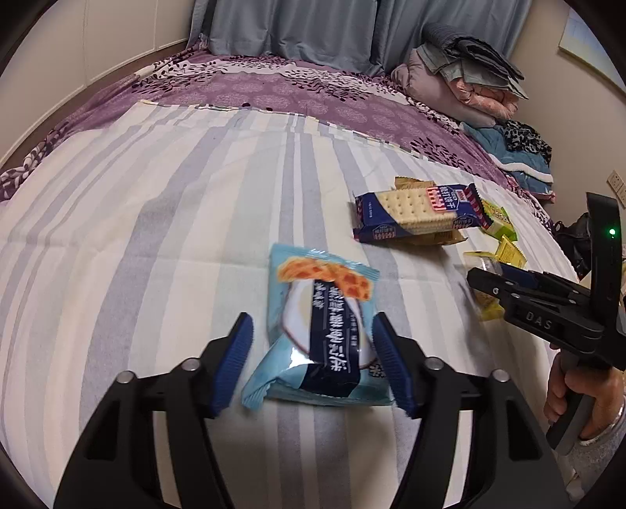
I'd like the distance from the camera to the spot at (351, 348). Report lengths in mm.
111 millimeters
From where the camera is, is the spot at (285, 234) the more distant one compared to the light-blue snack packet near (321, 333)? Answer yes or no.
Yes
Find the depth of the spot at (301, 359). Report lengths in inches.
4.0 inches
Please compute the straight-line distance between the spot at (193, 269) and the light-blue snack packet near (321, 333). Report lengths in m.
0.097 meters
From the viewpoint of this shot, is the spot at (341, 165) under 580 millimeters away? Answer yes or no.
Yes
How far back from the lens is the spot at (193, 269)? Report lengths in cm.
15.0 centimeters
